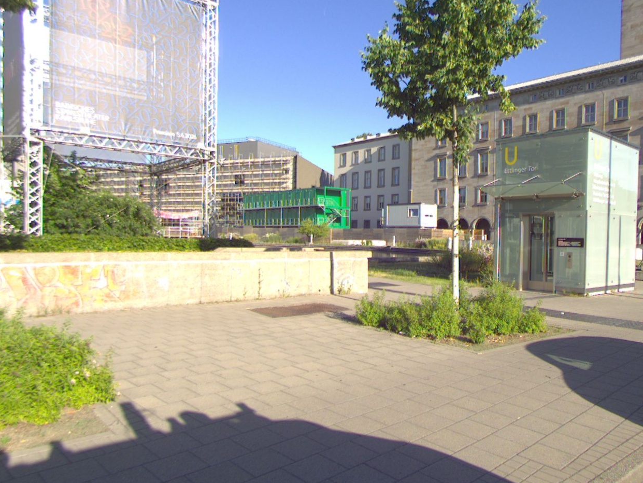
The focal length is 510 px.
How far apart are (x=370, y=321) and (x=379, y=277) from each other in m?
7.88

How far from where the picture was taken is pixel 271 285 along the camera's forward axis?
1054cm

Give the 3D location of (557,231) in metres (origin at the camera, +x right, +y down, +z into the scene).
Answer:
(6.39, -0.27, 13.41)

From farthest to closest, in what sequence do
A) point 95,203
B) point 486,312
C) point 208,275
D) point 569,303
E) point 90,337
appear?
point 95,203 > point 569,303 > point 208,275 > point 486,312 > point 90,337

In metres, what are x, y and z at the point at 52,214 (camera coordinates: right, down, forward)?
(-7.72, -0.75, 15.57)

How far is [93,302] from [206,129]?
30.4 ft

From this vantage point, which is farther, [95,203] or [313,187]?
[313,187]

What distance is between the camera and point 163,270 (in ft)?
30.3

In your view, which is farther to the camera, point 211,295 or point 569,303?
point 569,303

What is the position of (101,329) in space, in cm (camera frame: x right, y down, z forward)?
(-290, 113, 710)

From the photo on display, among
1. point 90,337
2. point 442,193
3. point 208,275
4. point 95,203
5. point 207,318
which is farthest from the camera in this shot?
point 442,193

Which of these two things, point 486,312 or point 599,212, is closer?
point 486,312

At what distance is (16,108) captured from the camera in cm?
1536

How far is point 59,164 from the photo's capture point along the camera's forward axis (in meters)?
16.6

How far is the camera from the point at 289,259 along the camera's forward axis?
10812mm

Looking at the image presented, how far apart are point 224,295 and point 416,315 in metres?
4.19

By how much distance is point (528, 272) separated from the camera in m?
14.4

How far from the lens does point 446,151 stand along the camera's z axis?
2837 inches

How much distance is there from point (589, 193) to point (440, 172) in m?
62.2

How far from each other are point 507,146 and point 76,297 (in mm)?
11620

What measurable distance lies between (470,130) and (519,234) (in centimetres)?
738

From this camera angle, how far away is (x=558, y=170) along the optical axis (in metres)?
13.4

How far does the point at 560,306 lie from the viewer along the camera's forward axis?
1016 centimetres
